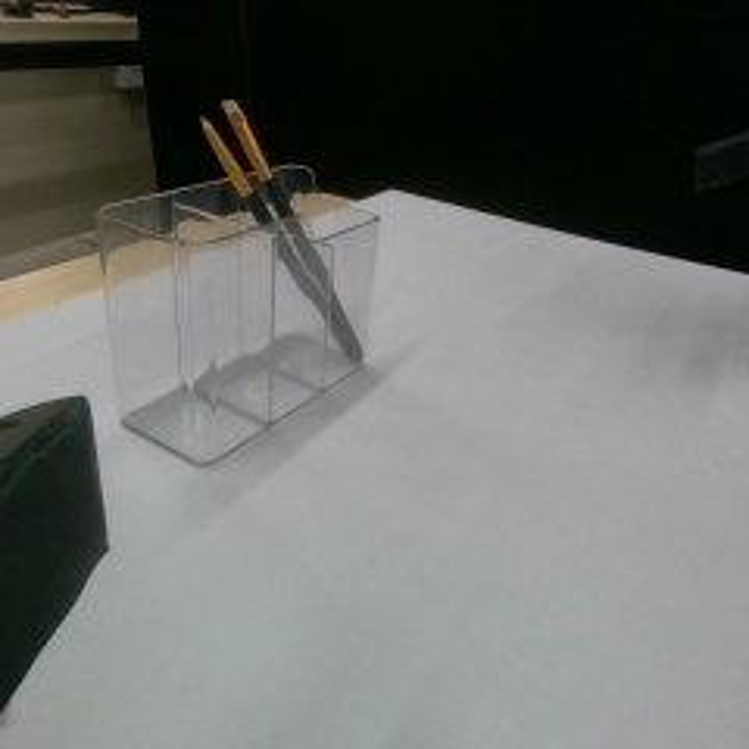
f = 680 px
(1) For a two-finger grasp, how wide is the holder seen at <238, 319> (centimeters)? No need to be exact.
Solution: 13
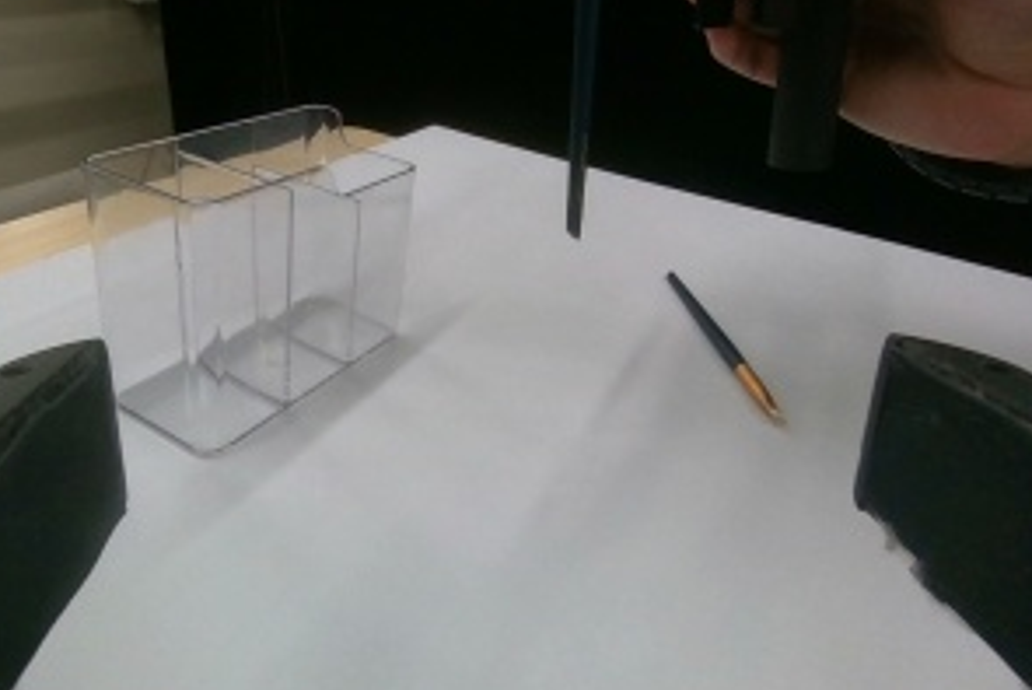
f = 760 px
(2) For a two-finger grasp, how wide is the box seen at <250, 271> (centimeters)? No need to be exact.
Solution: 13
